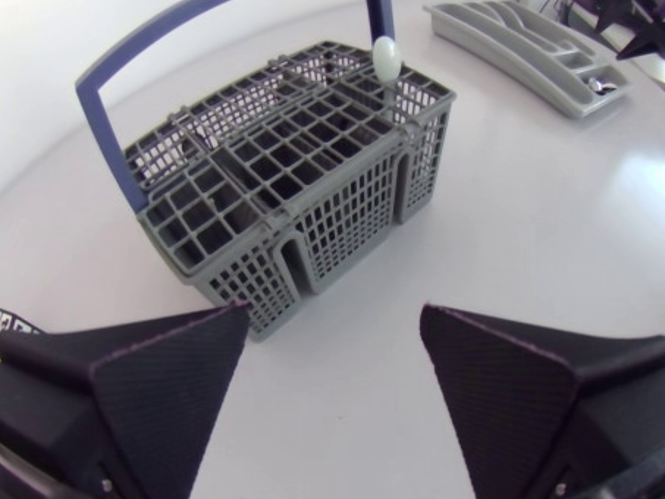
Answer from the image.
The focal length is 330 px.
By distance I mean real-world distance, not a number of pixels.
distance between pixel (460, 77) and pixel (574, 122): 18.7 centimeters.
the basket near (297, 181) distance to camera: 17.4 centimeters.
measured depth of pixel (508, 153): 33.4 centimeters.
